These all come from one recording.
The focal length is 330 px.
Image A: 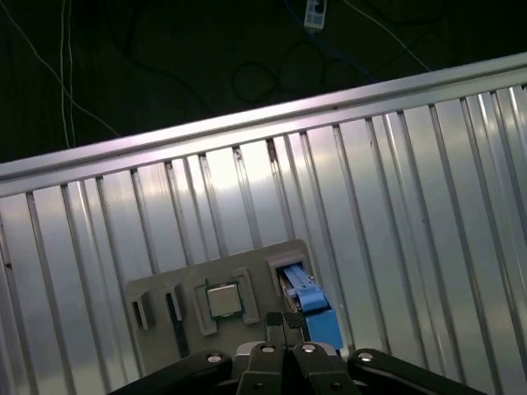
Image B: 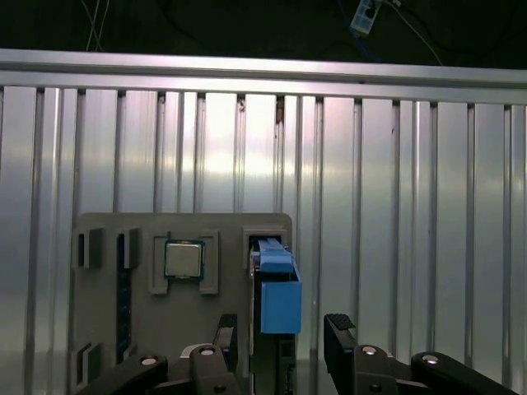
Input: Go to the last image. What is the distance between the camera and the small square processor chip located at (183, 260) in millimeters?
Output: ~303 mm
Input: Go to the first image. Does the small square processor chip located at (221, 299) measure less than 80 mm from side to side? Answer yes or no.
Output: Yes
